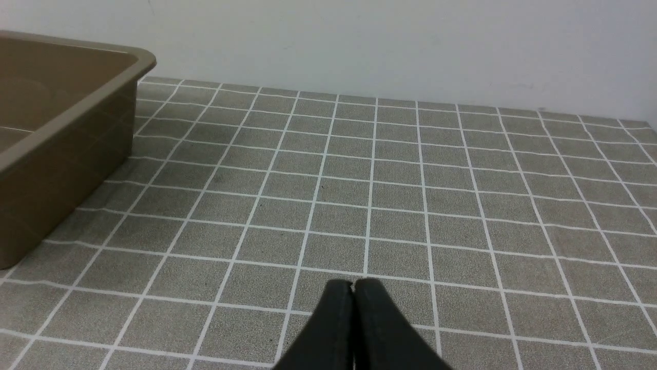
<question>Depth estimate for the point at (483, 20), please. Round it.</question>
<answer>Somewhere near 52 centimetres.</answer>
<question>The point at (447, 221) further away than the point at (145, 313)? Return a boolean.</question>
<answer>true</answer>
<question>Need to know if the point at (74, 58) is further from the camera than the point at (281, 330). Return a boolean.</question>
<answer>true</answer>
